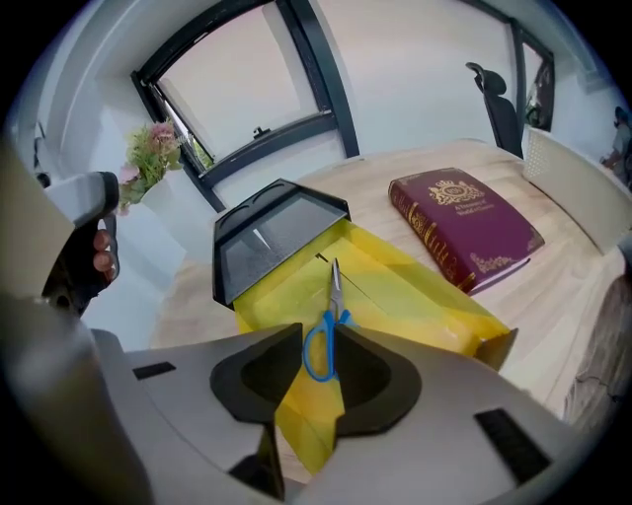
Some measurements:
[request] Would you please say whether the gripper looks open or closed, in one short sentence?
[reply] The gripper looks partly open, with a gap between its two dark fingertips.
[request] Check whether the distance from the camera to the spot at <197, 239> exceeds 73 centimetres.
[reply] no
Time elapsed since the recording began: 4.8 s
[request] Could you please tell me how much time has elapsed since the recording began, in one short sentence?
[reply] The time elapsed since the recording began is 4.8 s.
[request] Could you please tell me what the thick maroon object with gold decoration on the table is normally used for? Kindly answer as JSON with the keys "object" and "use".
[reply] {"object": "book", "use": "reading"}
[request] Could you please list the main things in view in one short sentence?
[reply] In view are blue-handled scissors, a yellow and black container, a maroon book, flowers in a white vase, a white basket, a black chair and a wooden table.
[request] Give me the depth of the spot at <395, 296>. Report lengths in centimeters.
[reply] I'd say 16.1 centimetres.
[request] Find the depth of the spot at <374, 129>. Report lengths in centimeters.
[reply] Looks like 67.2 centimetres.
